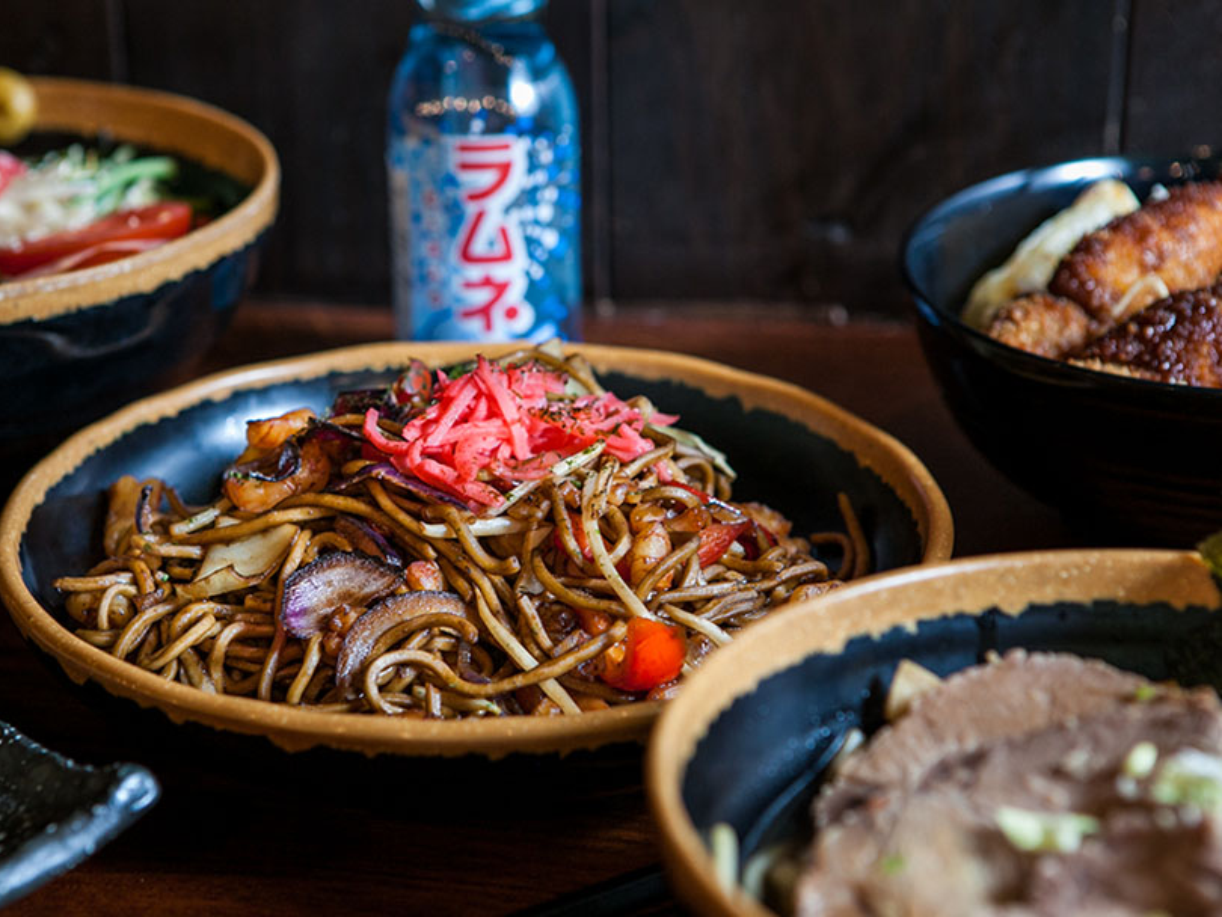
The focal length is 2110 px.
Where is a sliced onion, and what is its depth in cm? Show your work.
Position in the image: (385, 623)
Edge pixels: (334, 667), (454, 594)
Apparent size = sqrt((454 - 334)**2 + (667 - 594)**2) = 140 px
Actual size ~ 3.4 cm
Distance from the camera = focal length * actual size / apparent size = 2110 * 3.4 / 140 = 51.2 cm
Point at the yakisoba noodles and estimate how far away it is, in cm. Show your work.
Position in the image: (448, 554)
Edge pixels: (56, 584), (853, 524)
Apparent size = sqrt((853 - 56)**2 + (584 - 524)**2) = 799 px
Actual size ~ 19.9 cm
Distance from the camera = focal length * actual size / apparent size = 2110 * 19.9 / 799 = 52.6 cm
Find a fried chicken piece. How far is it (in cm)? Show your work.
Position in the image: (1043, 325)
Edge pixels: (991, 322), (1096, 329)
Apparent size = sqrt((1096 - 991)**2 + (329 - 322)**2) = 105 px
Actual size ~ 2.9 cm
Distance from the camera = focal length * actual size / apparent size = 2110 * 2.9 / 105 = 58.3 cm
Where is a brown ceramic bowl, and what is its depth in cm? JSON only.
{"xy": [210, 435], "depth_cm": 60.1}
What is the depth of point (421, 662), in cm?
50.0
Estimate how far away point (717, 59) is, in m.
0.81
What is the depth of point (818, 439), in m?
0.57
